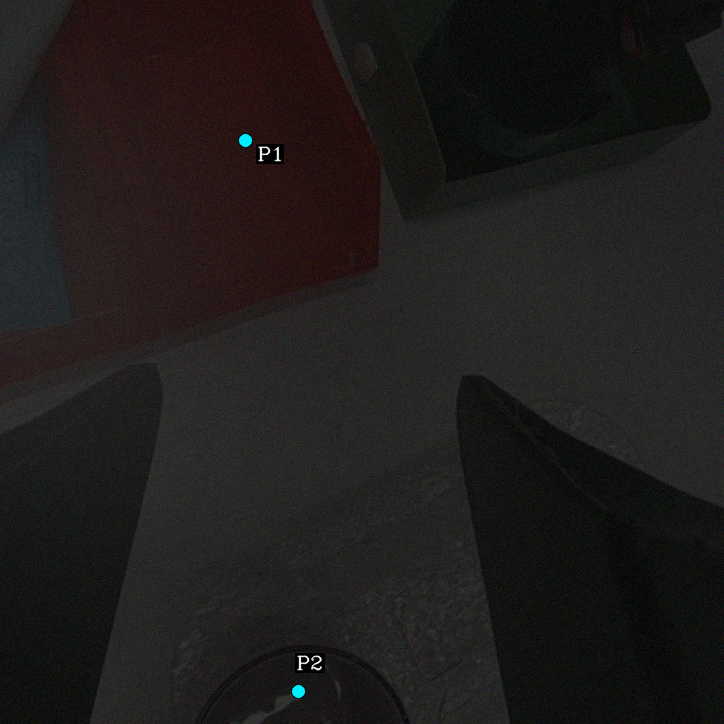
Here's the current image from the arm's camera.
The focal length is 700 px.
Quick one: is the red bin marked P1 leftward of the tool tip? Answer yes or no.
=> yes
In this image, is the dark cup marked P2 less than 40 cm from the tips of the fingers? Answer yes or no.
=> yes
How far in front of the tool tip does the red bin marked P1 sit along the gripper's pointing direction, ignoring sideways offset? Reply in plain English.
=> Looks like 25.0 cm.
